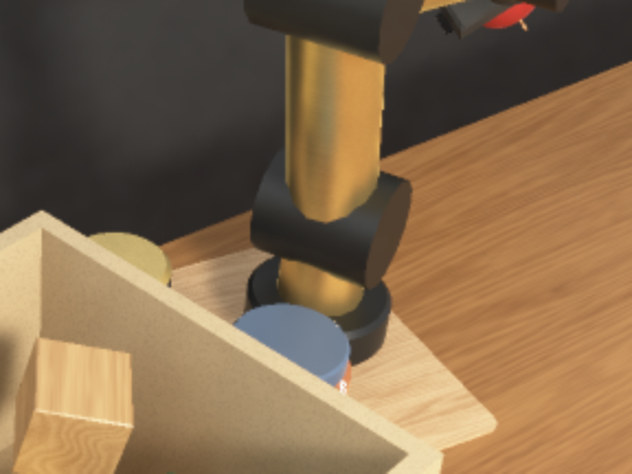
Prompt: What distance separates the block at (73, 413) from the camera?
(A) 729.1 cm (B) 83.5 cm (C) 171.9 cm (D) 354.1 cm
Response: B

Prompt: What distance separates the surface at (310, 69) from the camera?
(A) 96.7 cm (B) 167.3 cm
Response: A

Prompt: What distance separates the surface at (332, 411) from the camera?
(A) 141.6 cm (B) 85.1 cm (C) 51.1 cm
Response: B

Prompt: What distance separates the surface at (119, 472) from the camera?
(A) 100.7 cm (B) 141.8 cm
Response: A

